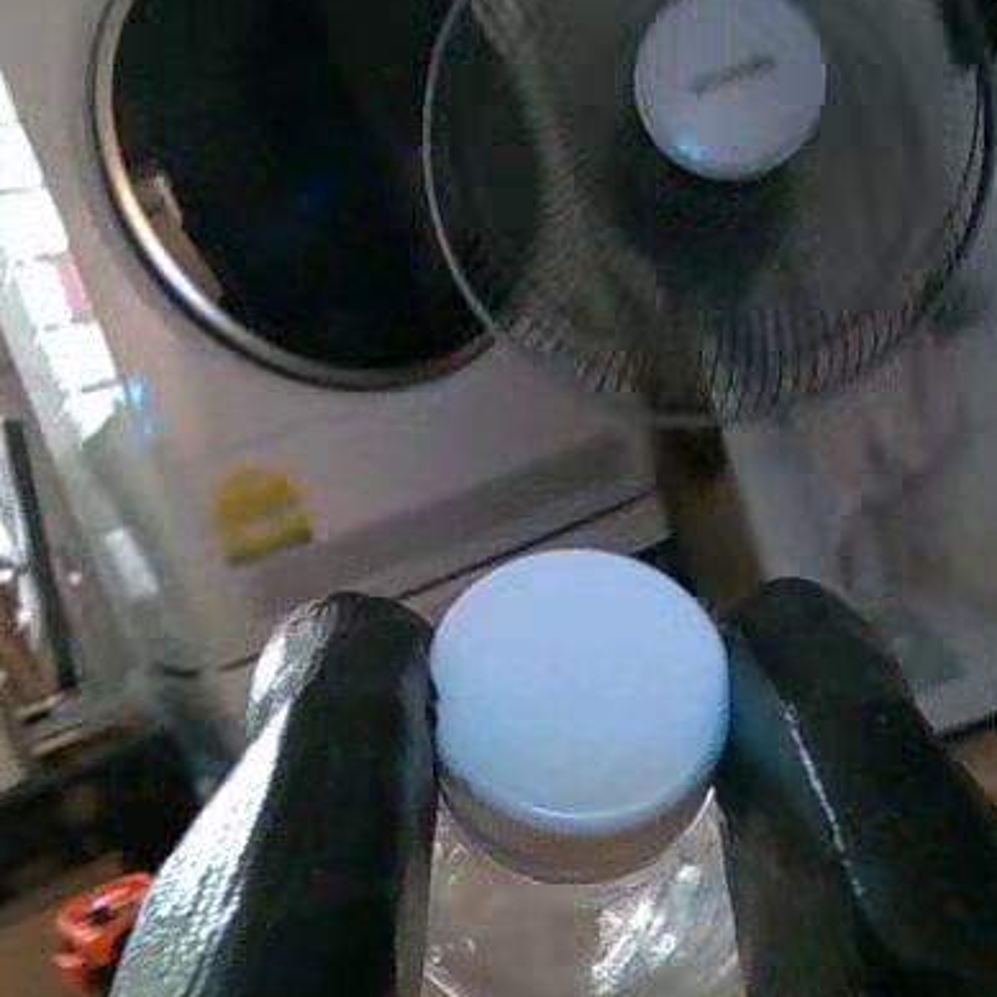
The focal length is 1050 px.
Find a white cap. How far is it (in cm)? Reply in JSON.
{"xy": [580, 667], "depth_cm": 9.2}
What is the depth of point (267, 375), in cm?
89.0
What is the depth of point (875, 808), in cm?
6.7
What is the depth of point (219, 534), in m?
0.889
